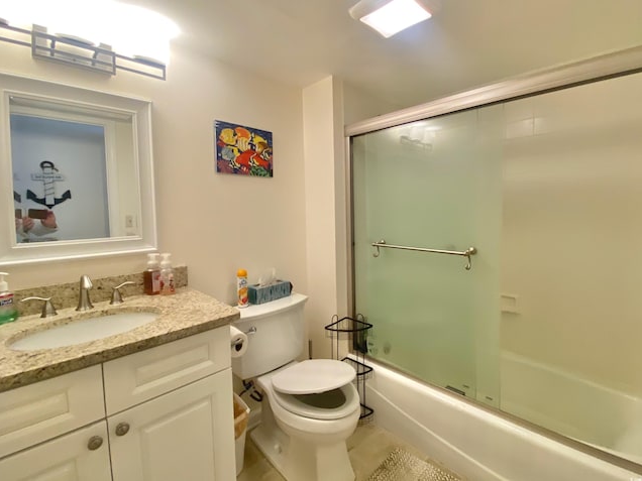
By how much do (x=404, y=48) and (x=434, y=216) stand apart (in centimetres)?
89

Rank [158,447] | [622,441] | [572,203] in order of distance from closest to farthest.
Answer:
[158,447]
[622,441]
[572,203]

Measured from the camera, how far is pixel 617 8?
1209 millimetres

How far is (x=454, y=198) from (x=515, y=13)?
826 millimetres

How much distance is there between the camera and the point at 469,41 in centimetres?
145

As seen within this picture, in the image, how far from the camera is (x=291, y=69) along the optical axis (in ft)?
5.43

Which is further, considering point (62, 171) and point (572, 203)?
point (572, 203)

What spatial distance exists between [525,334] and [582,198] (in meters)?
0.87

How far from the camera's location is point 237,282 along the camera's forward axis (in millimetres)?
1596

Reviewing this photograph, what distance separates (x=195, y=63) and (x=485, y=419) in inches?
84.0

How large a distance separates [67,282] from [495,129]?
2.00 metres

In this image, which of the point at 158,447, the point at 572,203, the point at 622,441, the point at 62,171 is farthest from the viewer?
the point at 572,203

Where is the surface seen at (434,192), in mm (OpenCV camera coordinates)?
(659, -281, 1763)

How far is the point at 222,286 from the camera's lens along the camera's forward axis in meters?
1.61

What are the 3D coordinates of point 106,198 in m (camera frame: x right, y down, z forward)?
(-0.88, -0.17, 1.25)

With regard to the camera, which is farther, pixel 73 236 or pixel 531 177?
pixel 531 177

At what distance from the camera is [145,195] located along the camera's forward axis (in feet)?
4.37

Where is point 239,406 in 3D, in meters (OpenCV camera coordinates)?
(-0.37, 0.76, 1.38)

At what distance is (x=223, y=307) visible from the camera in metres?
1.14

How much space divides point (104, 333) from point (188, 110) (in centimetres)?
103

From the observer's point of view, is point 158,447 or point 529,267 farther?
point 529,267

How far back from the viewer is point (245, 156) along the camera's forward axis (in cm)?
165

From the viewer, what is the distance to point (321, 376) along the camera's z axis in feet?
4.66
